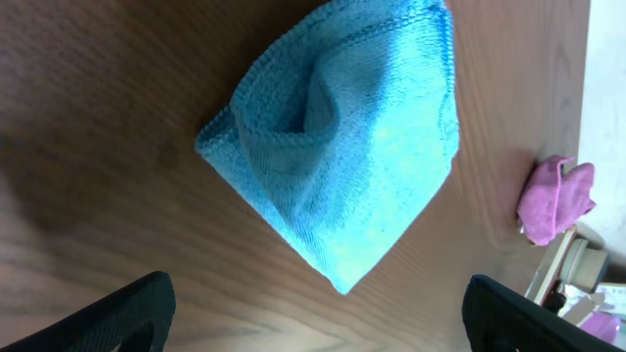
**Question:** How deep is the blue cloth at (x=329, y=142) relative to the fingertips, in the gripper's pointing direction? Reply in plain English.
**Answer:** Along the gripper's pointing direction, the blue cloth at (x=329, y=142) lies ahead of the fingertips by 1.6 inches.

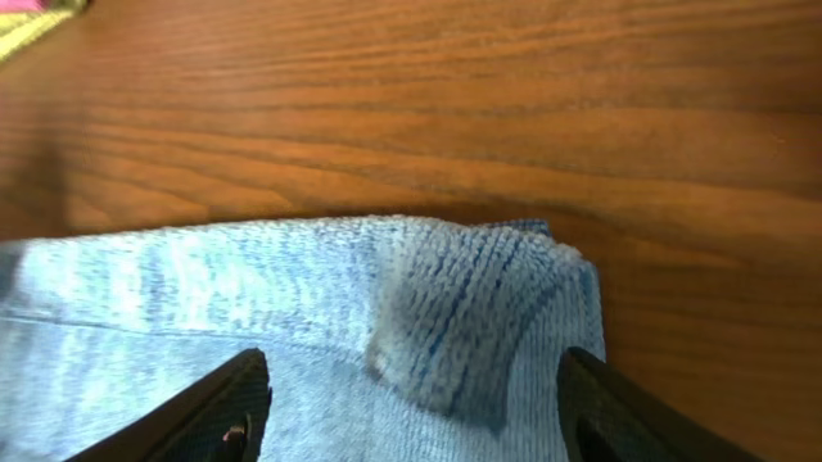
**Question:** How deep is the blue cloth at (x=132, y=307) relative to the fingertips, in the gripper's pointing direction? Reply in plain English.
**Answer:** Along the gripper's pointing direction, the blue cloth at (x=132, y=307) lies ahead of the fingertips by 3.3 inches.

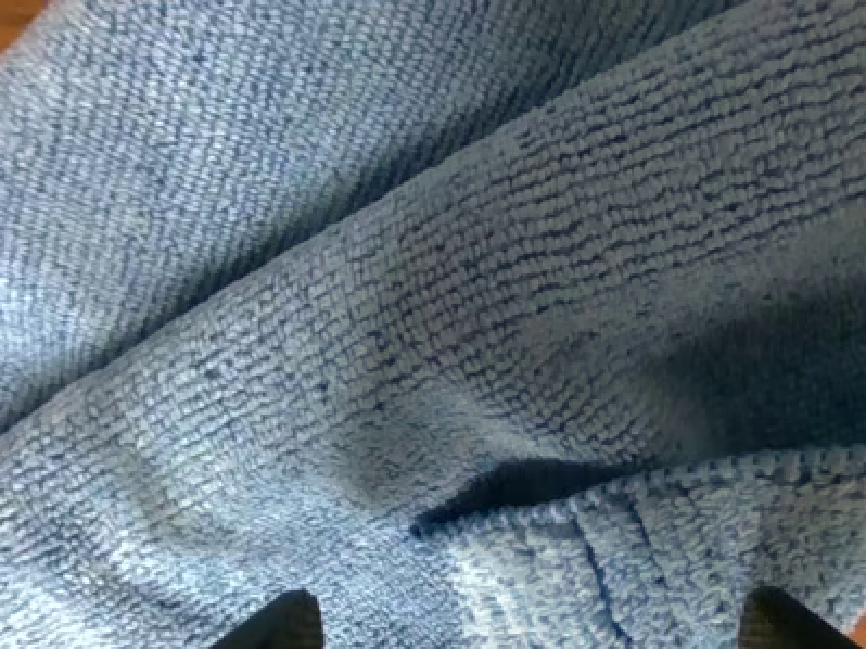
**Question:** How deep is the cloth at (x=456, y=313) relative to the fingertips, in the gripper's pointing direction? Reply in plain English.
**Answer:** Along the gripper's pointing direction, the cloth at (x=456, y=313) lies ahead of the fingertips by 1.3 inches.

